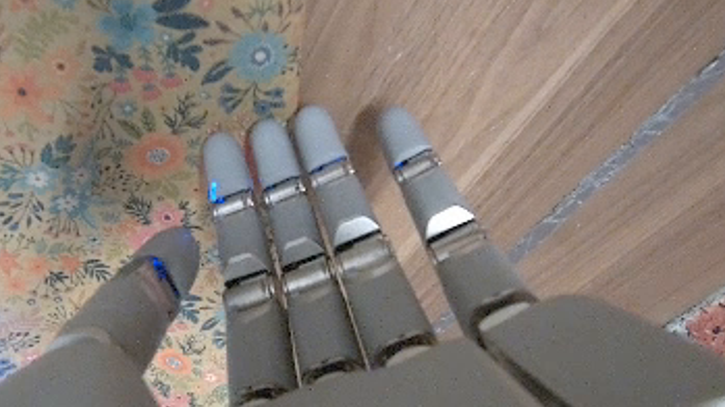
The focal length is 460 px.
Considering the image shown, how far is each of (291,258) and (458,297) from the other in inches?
1.62

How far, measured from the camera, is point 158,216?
0.157 metres

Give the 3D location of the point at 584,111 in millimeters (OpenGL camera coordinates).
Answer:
(95, 36, -241)

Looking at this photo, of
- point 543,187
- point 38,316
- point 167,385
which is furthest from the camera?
point 543,187

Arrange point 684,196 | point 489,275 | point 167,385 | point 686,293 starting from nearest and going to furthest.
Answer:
point 489,275 → point 167,385 → point 684,196 → point 686,293

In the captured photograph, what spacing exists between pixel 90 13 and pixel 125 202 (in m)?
0.056

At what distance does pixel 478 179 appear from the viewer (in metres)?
0.245

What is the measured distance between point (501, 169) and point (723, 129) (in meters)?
0.127

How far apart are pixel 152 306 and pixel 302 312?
3.4 cm

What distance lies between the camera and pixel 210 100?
0.475 ft

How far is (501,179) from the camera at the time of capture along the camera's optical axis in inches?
9.92

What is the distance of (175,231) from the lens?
4.95 inches

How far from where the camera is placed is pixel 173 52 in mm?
132

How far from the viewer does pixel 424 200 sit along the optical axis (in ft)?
0.405

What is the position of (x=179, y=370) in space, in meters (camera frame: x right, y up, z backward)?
(-0.089, -0.075, -0.207)

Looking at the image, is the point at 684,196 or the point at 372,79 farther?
the point at 684,196

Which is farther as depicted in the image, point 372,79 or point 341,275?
point 372,79

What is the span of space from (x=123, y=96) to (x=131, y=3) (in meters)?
0.025

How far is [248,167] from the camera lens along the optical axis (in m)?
0.142

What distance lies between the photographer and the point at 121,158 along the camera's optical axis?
140 millimetres

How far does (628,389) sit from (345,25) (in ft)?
0.434

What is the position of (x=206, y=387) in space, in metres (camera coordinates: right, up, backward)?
(-0.080, -0.087, -0.221)

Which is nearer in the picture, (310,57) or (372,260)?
(372,260)
